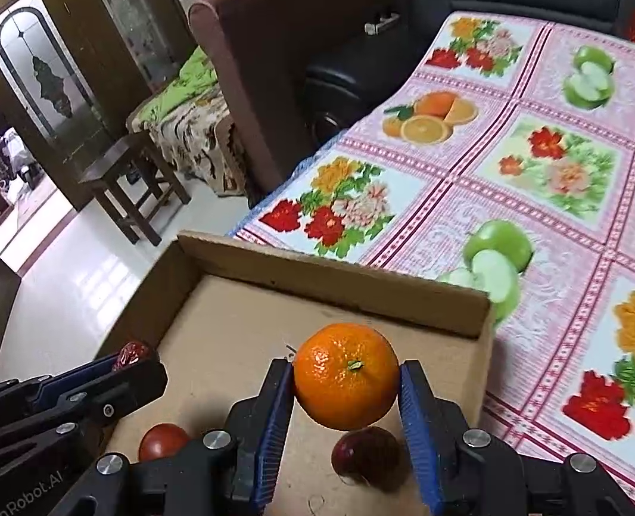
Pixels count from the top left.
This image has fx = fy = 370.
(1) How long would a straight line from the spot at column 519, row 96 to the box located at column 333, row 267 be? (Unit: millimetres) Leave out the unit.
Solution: 246
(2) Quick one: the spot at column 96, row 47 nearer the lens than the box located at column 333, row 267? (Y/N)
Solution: N
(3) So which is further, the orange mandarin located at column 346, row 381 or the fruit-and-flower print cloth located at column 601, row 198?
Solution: fruit-and-flower print cloth
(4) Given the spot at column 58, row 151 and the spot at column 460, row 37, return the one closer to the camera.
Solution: spot at column 460, row 37
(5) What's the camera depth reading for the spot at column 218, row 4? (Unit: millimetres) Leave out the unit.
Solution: 871
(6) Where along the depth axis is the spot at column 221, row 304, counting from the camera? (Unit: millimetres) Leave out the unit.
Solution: 234
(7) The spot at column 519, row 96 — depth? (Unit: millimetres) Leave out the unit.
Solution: 272
